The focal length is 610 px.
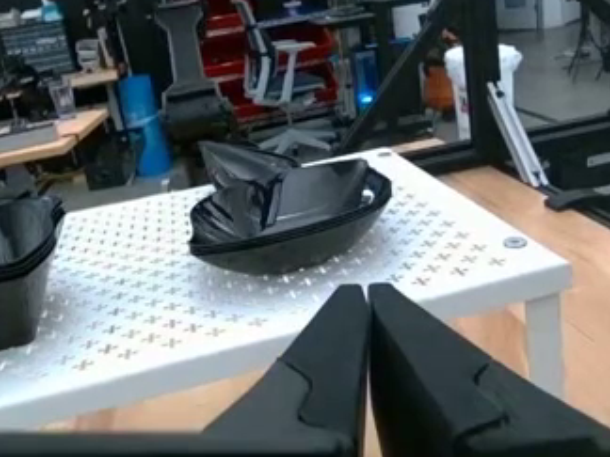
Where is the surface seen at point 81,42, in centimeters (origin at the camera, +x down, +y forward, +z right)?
(-136.4, 442.3, -162.9)

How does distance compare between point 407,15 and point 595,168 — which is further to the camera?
point 407,15

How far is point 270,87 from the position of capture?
4.118 m

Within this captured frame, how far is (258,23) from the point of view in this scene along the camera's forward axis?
410.1 cm

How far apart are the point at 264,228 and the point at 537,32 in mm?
5786

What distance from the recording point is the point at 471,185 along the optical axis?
732 millimetres

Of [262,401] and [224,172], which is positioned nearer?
[262,401]

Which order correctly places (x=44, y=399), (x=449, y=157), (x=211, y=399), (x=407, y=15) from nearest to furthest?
(x=44, y=399), (x=211, y=399), (x=449, y=157), (x=407, y=15)

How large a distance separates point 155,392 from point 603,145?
76.6 centimetres

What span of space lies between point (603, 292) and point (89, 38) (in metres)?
4.635

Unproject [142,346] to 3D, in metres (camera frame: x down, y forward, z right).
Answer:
(0.043, 0.222, -0.059)

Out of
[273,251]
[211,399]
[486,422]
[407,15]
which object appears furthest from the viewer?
[407,15]

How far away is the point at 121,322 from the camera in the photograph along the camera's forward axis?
242 mm

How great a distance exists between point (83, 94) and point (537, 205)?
4328 mm

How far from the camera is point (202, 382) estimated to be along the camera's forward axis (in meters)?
0.213

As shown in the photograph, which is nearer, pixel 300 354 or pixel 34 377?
pixel 300 354

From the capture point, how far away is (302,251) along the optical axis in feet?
0.801

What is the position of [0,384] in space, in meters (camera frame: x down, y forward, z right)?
(0.054, 0.213, -0.106)

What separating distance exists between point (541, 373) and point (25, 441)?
0.244 meters

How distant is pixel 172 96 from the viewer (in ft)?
2.330

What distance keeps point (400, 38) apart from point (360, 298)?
4.521 meters

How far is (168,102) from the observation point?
0.711 m

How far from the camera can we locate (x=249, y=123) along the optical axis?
181.75 inches
